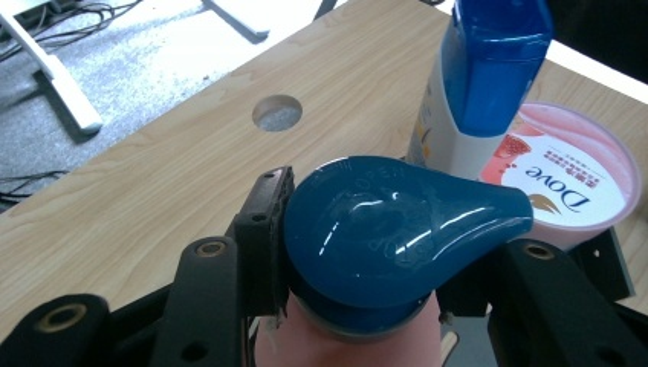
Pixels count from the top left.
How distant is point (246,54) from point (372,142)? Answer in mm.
Around 1209 mm.
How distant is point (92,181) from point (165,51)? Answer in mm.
Around 1302 mm.
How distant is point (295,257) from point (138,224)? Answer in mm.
Around 245 mm.
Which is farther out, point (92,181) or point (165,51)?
Point (165,51) is further.
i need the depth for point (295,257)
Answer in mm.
Approximately 77 mm.
